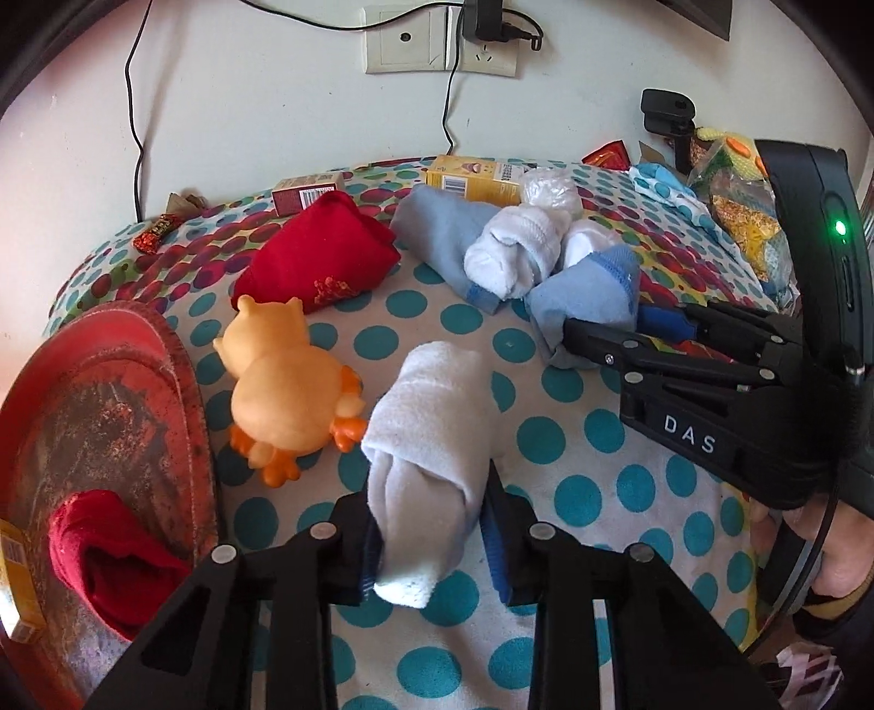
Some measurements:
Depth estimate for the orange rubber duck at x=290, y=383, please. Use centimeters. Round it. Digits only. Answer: 12
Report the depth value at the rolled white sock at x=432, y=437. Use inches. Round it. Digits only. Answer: 4
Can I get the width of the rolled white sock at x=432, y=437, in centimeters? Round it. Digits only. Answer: 4
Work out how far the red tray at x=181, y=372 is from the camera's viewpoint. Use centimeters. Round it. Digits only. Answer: 12
